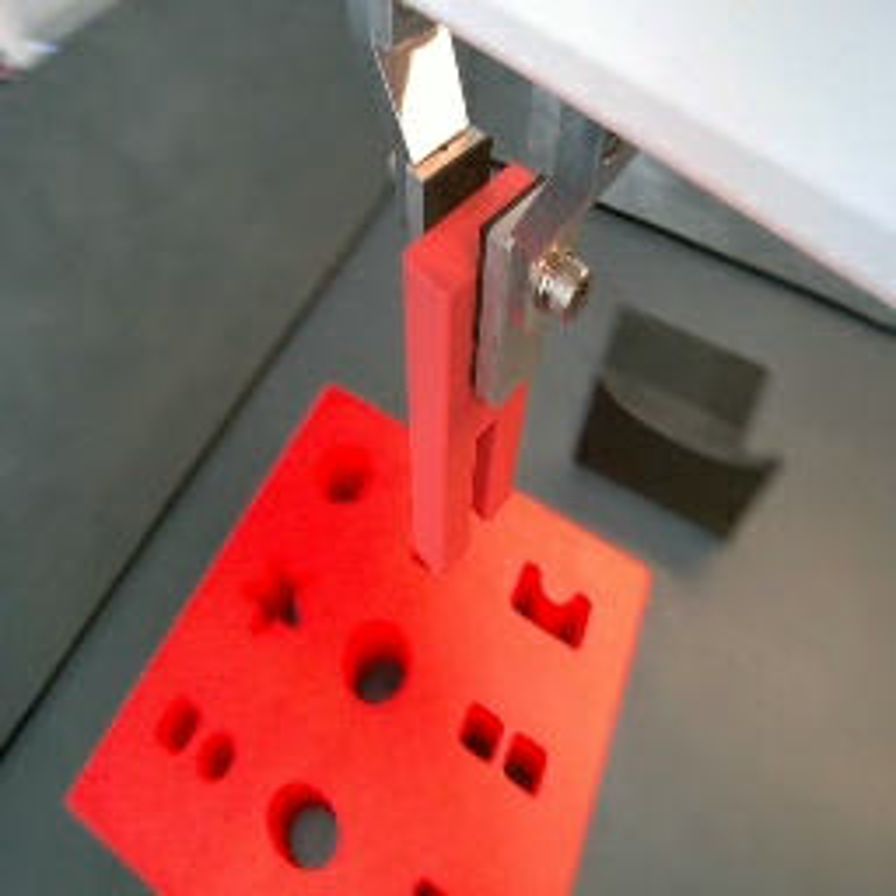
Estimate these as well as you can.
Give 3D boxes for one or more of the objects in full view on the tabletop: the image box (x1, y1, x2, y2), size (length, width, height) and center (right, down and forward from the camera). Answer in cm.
1. black curved block: [578, 308, 780, 536]; [11.3, 10.4, 6.3]; [16.8, -2.3, 40.4] cm

